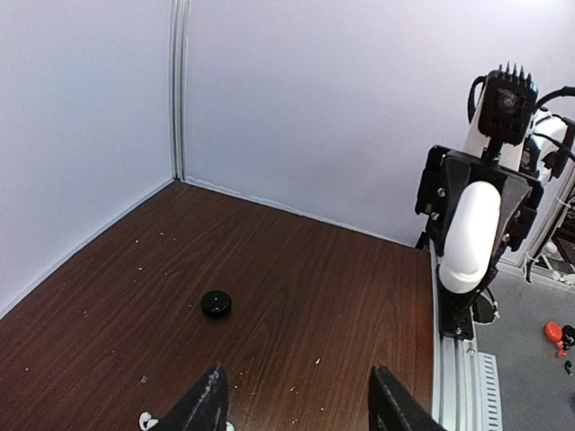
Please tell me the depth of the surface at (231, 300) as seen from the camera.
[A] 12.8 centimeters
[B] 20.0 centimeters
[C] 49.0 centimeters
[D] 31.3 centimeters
[C]

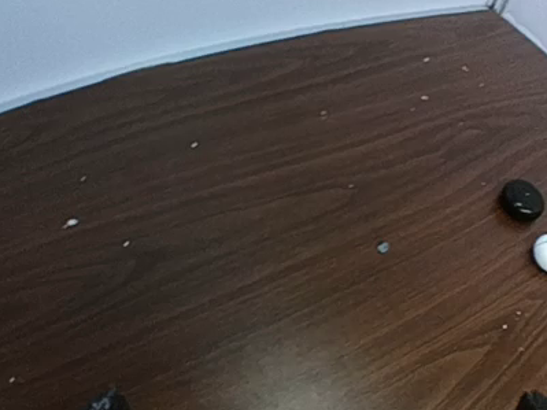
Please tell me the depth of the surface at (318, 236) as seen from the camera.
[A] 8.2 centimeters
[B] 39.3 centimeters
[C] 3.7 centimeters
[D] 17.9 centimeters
[B]

